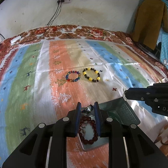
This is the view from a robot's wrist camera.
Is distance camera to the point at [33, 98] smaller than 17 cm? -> No
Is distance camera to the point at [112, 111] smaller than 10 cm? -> No
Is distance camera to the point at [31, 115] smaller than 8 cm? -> No
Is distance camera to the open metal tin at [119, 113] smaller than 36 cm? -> Yes
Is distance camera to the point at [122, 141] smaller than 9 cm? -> Yes
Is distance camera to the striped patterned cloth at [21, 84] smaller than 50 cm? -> Yes
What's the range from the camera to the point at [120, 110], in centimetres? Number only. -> 20.3
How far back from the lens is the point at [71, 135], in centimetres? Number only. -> 6.4
